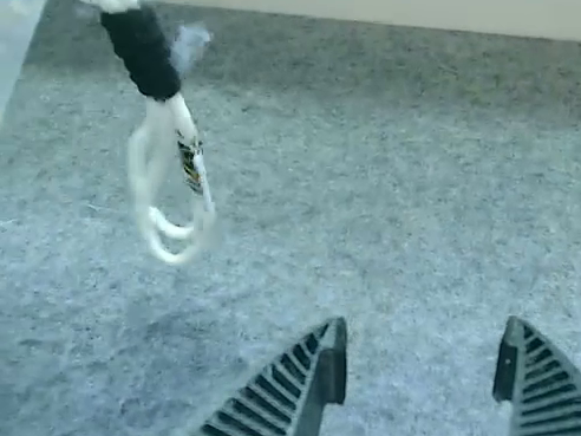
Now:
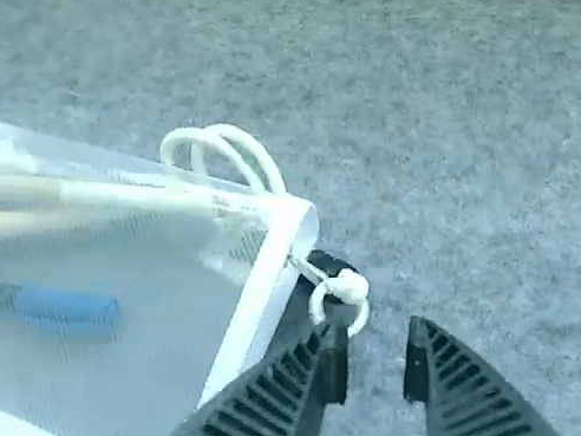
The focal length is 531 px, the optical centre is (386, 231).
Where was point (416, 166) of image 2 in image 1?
[409, 277]
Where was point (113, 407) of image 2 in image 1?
out of view
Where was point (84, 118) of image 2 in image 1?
[100, 229]
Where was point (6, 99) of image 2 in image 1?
[29, 211]
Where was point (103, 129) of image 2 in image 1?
[118, 240]
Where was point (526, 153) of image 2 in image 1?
[510, 266]
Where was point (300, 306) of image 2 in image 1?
hidden
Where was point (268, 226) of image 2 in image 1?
moved
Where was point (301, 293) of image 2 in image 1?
hidden
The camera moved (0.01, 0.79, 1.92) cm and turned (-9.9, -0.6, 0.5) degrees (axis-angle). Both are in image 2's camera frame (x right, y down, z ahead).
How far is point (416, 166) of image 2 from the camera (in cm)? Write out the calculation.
Same point in image 1: (409, 277)
Lens distortion: small
With the camera's turn undone = (409, 277) rotated by (9.9, 0.6, -0.5) degrees = (415, 185)
Disparity in y = 185 - 166 = 19 px
Pixels from centre = 185 - 231 = -46 px
Depth = (focal length · move down - pixels from centre · move ahead) / disparity = (531 · 0.79 - (-46) · 1.92) / 19 = (419.49 - (-88.32)) / 19 = 507.81 / 19 = 26.7 cm
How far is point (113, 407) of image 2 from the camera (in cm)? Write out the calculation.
Same point in image 1: out of view, so can't triangulate
Depth ≈ 20.4 cm
